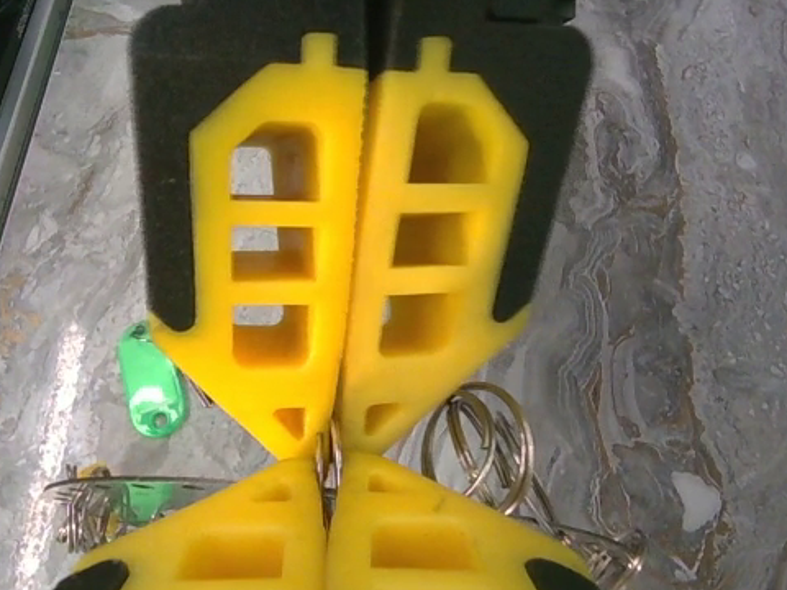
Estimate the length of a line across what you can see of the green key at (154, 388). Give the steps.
Actual size ≈ 4.7 cm
Opposite edges: (141, 323), (164, 436)
Size in pixels = √((164 - 141)² + (436 - 323)²) = 115 px
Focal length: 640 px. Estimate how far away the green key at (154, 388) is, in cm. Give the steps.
Depth = focal length · actual size / size in pixels = 640 · 4.7 / 115 = 26.2 cm
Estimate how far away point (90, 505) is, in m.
0.23
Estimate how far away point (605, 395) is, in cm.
26.4
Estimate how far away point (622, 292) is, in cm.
28.7
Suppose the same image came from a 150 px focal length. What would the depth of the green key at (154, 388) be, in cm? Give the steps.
Depth = focal length · actual size / size in pixels = 150 · 4.7 / 115 = 6.1 cm
